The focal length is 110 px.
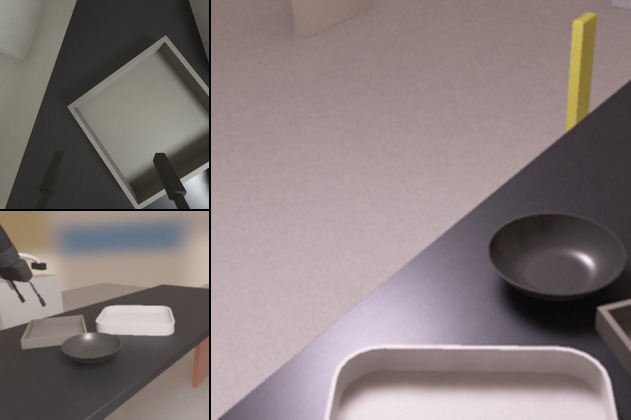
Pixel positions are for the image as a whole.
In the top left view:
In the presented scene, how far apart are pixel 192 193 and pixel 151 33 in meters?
0.299

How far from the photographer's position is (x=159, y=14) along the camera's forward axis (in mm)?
219

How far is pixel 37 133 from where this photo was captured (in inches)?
8.89

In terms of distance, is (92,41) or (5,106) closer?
(92,41)

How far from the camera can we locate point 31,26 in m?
1.006

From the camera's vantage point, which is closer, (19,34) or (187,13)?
(187,13)

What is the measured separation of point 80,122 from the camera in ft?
0.628

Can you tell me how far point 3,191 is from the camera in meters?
1.041

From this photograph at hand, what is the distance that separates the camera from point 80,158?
219 millimetres

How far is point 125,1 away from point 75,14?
10.2 centimetres

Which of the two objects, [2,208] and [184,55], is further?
[2,208]

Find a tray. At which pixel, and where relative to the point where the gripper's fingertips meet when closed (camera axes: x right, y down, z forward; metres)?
[155, 122], offset (0.088, -0.016, 0.104)

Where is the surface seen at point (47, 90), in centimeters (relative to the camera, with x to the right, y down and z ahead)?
(-11.9, -2.8, 22.7)

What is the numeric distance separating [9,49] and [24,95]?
0.407 m

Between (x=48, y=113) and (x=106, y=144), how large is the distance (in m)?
0.131

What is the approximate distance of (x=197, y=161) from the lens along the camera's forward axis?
0.189 meters

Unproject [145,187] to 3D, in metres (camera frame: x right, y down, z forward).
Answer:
(0.072, 0.148, 0.205)

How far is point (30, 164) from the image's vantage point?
22.5cm
